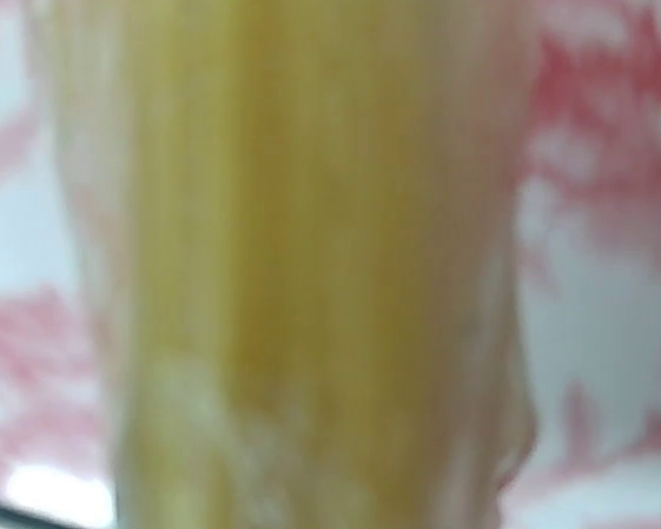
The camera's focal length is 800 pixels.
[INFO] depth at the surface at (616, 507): 22.8 centimetres
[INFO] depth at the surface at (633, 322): 23.2 centimetres
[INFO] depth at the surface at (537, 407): 23.6 centimetres
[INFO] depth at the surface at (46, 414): 26.5 centimetres
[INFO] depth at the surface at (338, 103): 4.9 centimetres
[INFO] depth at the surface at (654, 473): 22.7 centimetres
